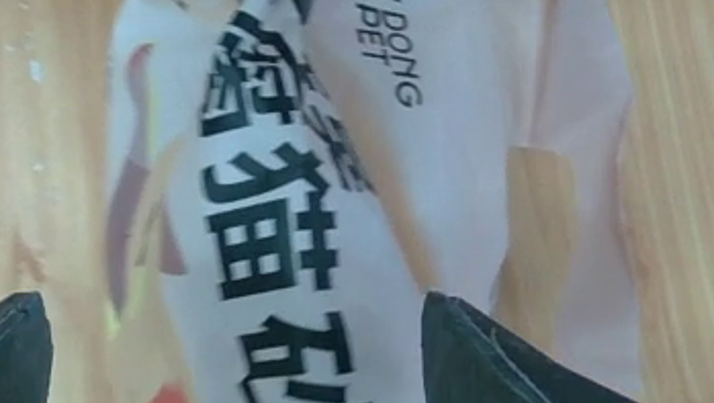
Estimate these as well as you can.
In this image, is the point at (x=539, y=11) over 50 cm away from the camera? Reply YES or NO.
NO
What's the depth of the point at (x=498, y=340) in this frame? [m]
0.123
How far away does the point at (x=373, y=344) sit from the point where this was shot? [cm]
15.9
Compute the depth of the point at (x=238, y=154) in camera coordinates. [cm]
16.4
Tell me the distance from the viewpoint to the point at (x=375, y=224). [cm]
17.1
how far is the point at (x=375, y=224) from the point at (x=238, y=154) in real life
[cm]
3.0
